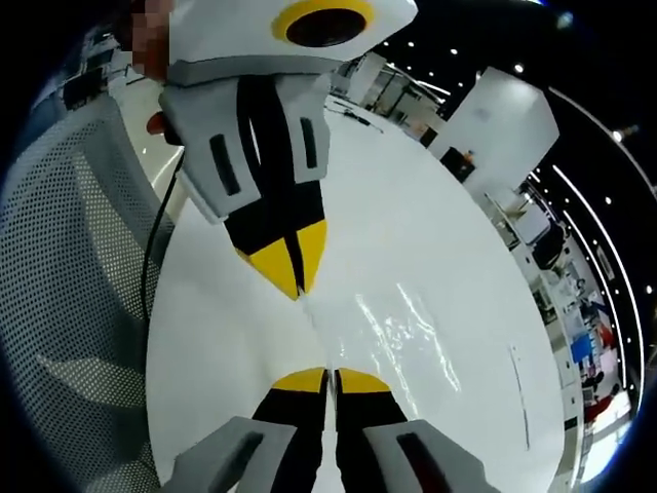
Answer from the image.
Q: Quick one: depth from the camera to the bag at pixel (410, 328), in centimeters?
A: It's 24.6 centimeters away.
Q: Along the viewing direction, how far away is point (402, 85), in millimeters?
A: The camera is 3369 millimeters from point (402, 85).
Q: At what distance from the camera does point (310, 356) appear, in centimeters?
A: Around 17.6 centimeters.
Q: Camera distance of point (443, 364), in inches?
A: I'd say 9.1 inches.
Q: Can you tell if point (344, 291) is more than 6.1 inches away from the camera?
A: Yep
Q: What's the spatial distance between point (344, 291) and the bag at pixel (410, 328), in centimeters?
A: Best guess: 9.7 centimeters.
